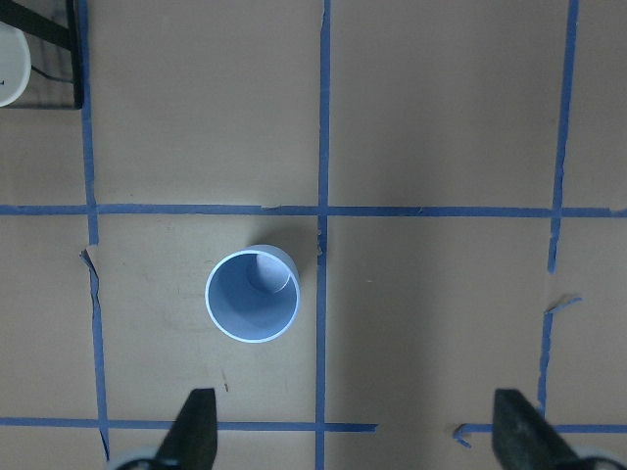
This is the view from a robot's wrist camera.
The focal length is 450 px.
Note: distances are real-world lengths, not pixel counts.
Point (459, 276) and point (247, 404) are 26.8cm apart.
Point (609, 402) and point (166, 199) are 52.5cm apart.
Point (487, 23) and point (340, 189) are 21.6cm apart.
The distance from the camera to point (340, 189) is 46.7cm.
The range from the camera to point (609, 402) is 49.3cm.
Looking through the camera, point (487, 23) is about 44.5cm away.
